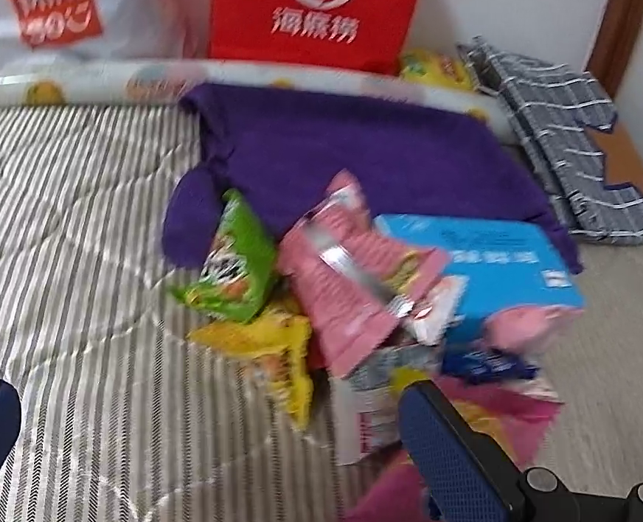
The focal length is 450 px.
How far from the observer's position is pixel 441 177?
1.492 feet

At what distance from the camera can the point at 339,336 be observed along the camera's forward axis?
0.231 m

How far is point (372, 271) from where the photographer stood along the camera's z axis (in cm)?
22.5

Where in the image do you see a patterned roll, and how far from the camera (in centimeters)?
(101, 85), 39.1 centimeters

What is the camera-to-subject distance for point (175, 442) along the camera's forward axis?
0.714 ft

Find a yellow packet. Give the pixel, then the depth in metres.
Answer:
[270, 358], 0.223 metres

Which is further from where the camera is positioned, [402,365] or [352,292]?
[402,365]

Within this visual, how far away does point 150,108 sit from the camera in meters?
0.432

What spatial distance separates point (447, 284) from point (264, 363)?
0.103 meters

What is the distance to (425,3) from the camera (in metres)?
0.575

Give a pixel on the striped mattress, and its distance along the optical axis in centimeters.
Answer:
(42,303), 25.0 centimeters

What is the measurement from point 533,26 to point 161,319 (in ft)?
2.386

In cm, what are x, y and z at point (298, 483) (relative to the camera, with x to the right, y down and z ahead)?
(-0.7, 11.8, 22.2)

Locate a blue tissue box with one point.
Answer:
(492, 270)

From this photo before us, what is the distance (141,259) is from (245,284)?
0.107 metres

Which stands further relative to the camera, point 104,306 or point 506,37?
point 506,37

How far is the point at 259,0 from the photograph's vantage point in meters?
0.430

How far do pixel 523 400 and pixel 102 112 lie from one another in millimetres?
450

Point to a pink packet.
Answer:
(341, 284)

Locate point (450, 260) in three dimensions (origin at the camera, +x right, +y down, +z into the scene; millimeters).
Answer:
(83, 0, 280)

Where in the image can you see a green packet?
(230, 262)

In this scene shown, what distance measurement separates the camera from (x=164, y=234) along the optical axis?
0.979 feet

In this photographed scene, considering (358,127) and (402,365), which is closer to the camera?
(402,365)
